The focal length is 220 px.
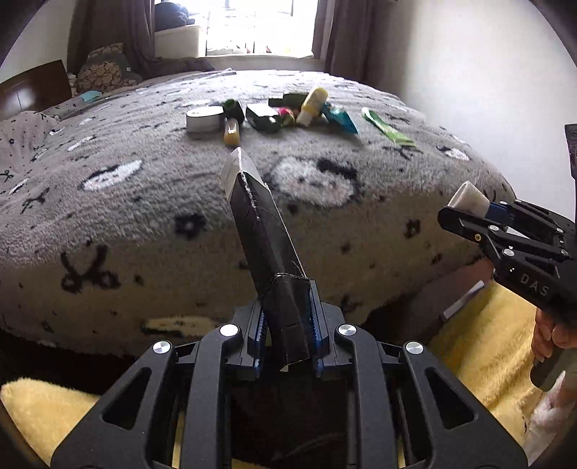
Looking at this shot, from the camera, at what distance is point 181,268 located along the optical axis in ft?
0.574

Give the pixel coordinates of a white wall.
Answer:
(486, 90)

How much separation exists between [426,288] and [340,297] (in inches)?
26.24

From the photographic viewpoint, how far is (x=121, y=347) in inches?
8.17

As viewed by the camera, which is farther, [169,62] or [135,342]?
[169,62]

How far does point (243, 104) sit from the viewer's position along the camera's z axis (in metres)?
0.431

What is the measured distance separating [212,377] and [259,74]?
50.35 inches

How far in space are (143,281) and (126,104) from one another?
77.5 cm

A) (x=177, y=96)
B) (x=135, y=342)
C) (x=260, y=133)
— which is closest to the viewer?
(x=135, y=342)

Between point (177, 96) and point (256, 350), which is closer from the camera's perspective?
point (256, 350)

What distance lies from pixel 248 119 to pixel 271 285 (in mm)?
319

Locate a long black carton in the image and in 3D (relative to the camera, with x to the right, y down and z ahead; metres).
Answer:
(265, 237), at (-0.012, 0.003, 0.108)

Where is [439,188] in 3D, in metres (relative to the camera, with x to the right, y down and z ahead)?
(0.204, -0.059, 0.248)

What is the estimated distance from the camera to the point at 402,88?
1344mm

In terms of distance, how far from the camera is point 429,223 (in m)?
0.246

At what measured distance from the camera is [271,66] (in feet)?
4.641

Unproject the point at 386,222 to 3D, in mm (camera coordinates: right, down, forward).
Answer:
(105, -11, 224)

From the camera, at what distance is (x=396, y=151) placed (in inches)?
11.45

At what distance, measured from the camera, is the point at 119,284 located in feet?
0.519

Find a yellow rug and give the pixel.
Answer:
[479, 342]
